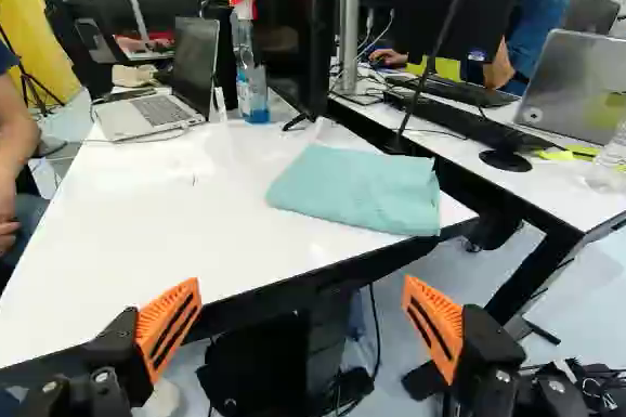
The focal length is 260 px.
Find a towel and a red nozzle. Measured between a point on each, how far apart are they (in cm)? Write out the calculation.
Towel: at (359, 190), depth ~ 40.8 cm
Red nozzle: at (245, 3), depth ~ 54.3 cm
Difference in the image plane ~ 46.6 cm
Depth difference = 54.3 - 40.8 = 13.5 cm
Total distance = sqrt(difference in the image plane**2 + depth difference**2) = sqrt(46.6**2 + 13.5**2) = 48.5 cm
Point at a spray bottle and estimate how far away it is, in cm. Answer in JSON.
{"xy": [257, 96], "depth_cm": 63.4}
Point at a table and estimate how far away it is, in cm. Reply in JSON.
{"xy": [147, 226], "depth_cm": 35.5}
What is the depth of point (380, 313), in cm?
112.2
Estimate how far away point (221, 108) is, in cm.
62.8
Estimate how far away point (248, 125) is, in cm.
66.3
